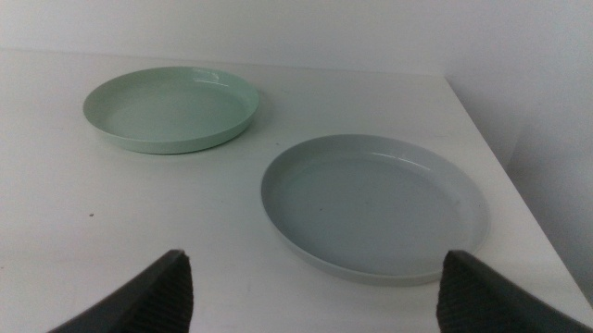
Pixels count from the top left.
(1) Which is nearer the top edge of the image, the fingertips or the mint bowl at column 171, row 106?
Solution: The mint bowl at column 171, row 106
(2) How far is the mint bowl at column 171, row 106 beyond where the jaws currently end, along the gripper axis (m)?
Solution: 0.400 meters
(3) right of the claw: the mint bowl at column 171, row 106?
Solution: No
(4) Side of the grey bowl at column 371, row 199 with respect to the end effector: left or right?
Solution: Right
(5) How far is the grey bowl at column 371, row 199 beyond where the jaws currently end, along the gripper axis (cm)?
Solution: 24.6 centimeters
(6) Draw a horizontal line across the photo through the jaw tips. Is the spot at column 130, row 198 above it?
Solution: Yes
